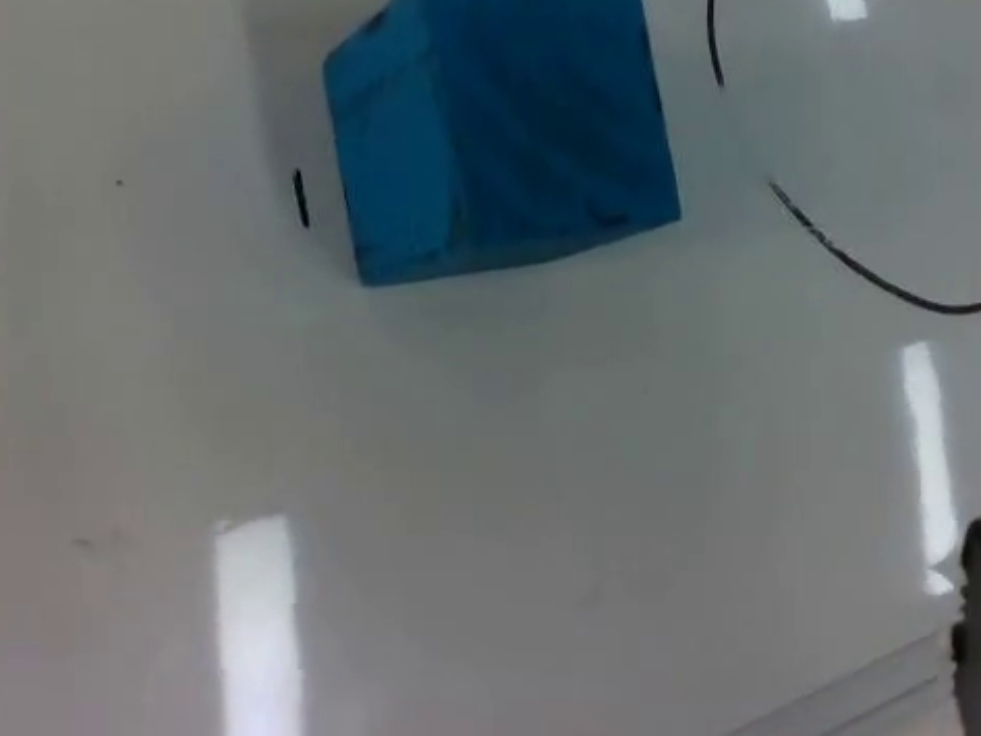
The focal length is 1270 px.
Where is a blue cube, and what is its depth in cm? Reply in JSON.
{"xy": [494, 104], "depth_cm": 23.2}
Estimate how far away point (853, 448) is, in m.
0.332
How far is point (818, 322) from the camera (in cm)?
33.4
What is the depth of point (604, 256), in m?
0.303
